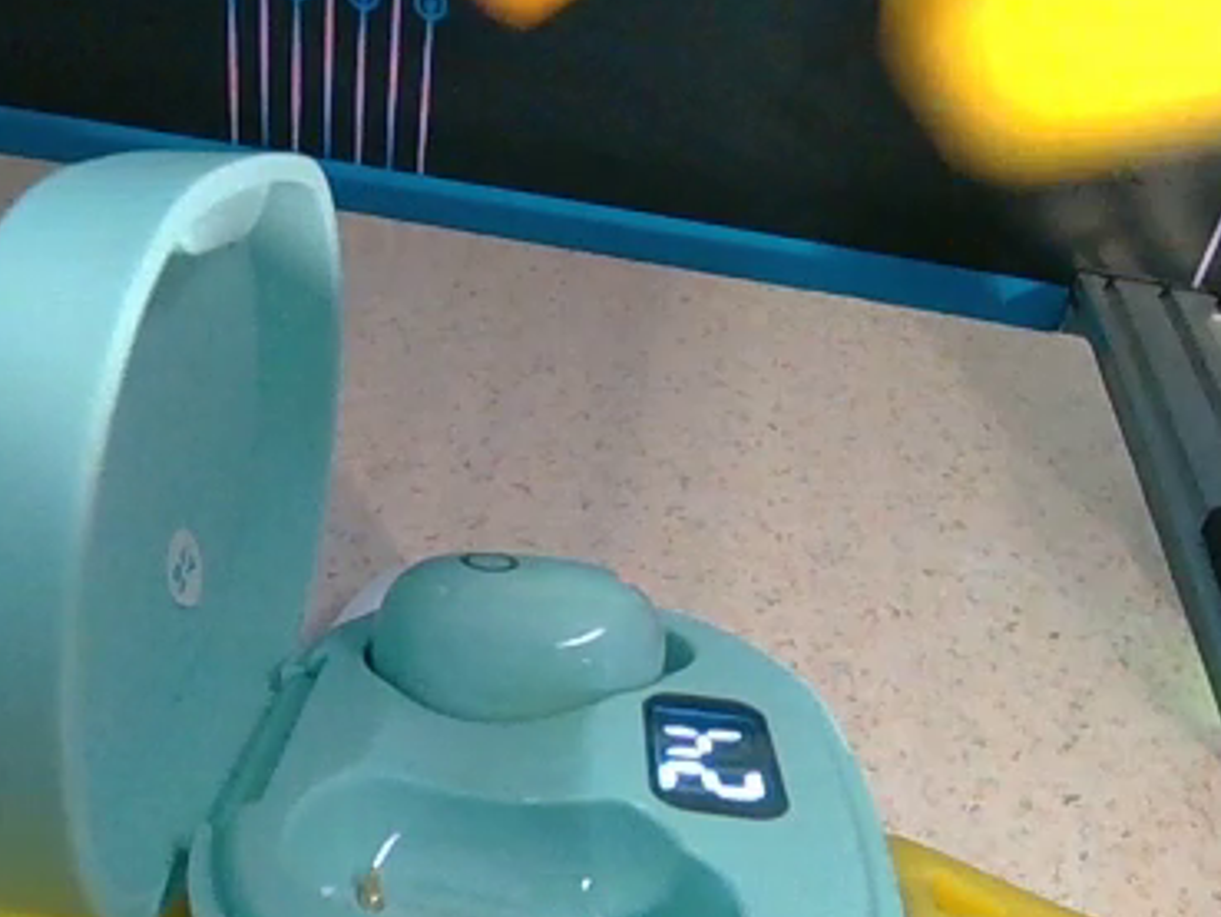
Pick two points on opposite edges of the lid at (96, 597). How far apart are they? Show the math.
Actual size: about 3.6 cm
Opposite edges: (48, 911), (164, 155)
Size in the image = sqrt((164 - 48)^2 + (911 - 155)^2) = 765 px
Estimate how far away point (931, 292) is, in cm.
68.9
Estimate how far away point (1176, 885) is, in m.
0.371
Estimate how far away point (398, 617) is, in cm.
8.6
